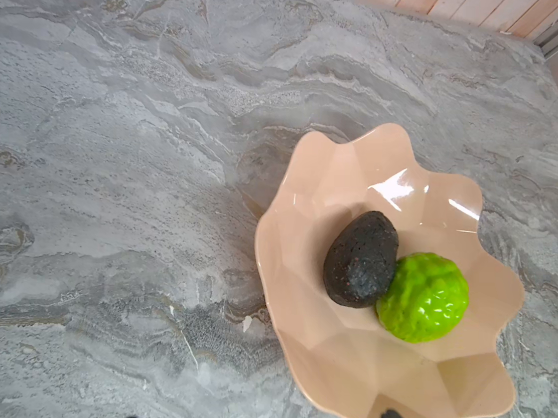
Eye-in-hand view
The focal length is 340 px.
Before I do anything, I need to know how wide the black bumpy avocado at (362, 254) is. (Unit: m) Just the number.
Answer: 0.056
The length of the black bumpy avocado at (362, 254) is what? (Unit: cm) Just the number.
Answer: 8.0
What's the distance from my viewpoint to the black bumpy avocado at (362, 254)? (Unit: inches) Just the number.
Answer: 10.7
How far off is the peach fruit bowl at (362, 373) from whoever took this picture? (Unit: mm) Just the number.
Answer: 280
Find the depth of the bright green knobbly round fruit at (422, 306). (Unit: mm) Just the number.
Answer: 266
